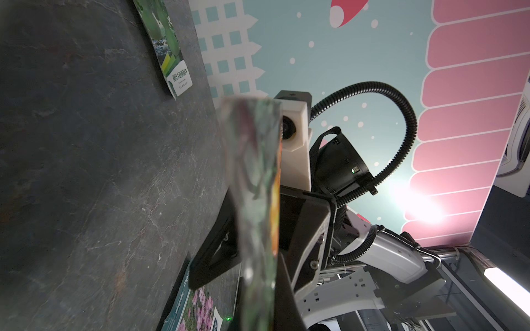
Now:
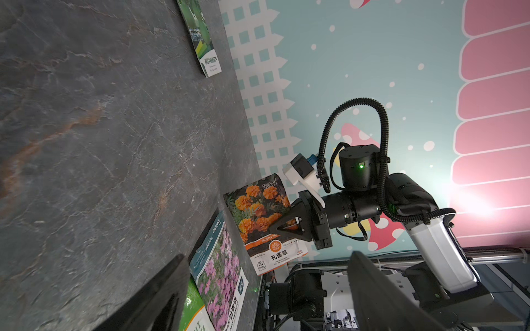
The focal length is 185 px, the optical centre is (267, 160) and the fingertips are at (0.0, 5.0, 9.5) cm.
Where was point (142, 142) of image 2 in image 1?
[89, 215]
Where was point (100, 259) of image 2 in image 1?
out of view
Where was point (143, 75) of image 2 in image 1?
[90, 121]
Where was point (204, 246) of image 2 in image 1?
[174, 309]
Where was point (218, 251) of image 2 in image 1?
[190, 306]
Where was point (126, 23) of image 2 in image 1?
[61, 52]
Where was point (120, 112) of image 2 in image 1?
[54, 187]
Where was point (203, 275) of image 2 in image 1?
out of view
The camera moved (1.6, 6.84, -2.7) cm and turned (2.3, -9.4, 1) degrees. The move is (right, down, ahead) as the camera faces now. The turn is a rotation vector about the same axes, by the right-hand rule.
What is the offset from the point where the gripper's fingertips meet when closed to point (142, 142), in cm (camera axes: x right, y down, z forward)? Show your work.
Same point in image 1: (89, 215)
Lens distortion: small
Without the rotation = (89, 215) rotated by (-2.3, 9.4, -1) degrees = (139, 218)
Disparity in y = 218 − 142 = 76 px
Pixels from centre = 218 − 160 = 58 px
Depth = (focal length × move down − pixels from centre × move ahead) ÷ disparity = (185 × 6.84 − 58 × (-2.7)) ÷ 76 = (1265.4 − (-156.6)) ÷ 76 = 1422 ÷ 76 = 18.7 cm
Right of the camera = (x − centre x) × depth ÷ focal length = (142 − 267) × 18.7 ÷ 185 = -12.6 cm
Down from the camera = (y − centre y) × depth ÷ focal length = (142 − 160) × 18.7 ÷ 185 = -1.8 cm
From the fingertips = (right, down, depth) − fingertips = (-12.6, -1.8, 18.7) − (0.0, 5.0, 9.5) = (-12.6, -6.8, 9.2) cm
Would closing now pinch that exact spot? no
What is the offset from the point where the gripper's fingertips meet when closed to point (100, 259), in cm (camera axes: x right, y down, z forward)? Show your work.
Same point in image 1: out of view, so can't triangulate
Estimated depth ≈ 14.3 cm
Right of the camera ≈ -12.9 cm
Down from the camera ≈ 7.2 cm
From the fingertips = (right, down, depth) − fingertips = (-12.9, 7.2, 14.3) − (0.0, 5.0, 9.5) = (-12.9, 2.2, 4.8) cm
Would closing now pinch that exact spot? no
